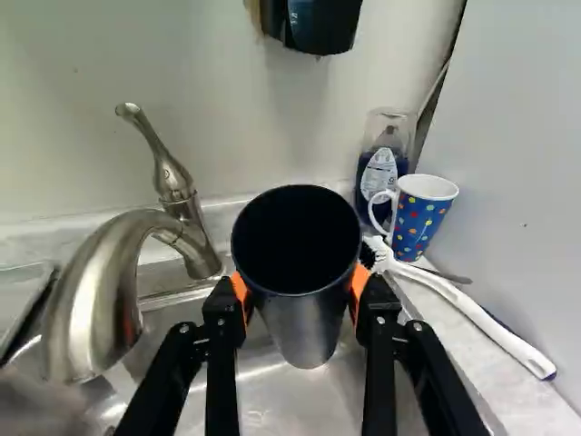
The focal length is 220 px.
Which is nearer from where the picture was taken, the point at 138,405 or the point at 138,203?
the point at 138,405

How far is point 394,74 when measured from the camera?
36.4 cm

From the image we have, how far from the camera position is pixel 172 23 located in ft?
0.87

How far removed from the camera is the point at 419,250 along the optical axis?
14.96 inches

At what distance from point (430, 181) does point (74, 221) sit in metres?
0.60

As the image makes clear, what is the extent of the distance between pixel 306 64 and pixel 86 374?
0.41 m

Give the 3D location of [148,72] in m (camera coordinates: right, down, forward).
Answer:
(-0.203, -0.209, 0.286)

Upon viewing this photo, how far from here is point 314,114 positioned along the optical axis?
14.71 inches

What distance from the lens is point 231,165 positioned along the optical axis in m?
0.39

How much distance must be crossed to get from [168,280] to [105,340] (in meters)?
0.27

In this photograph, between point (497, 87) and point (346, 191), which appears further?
point (346, 191)

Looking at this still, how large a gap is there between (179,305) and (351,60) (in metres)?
0.47

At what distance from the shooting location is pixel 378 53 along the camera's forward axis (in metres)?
0.34

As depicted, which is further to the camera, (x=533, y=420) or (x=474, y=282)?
(x=474, y=282)

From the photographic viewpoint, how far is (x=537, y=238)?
24.3 centimetres

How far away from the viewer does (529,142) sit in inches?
9.38

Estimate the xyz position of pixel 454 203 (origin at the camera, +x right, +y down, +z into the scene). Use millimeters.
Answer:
(247, -38, 344)

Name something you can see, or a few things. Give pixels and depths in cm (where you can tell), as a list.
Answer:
- blue dotted mug (422, 219): 33.3 cm
- cup (304, 322)
- white brush (484, 321): 28.7 cm
- soap bottle (380, 173): 38.2 cm
- curved faucet (104, 273): 13.1 cm
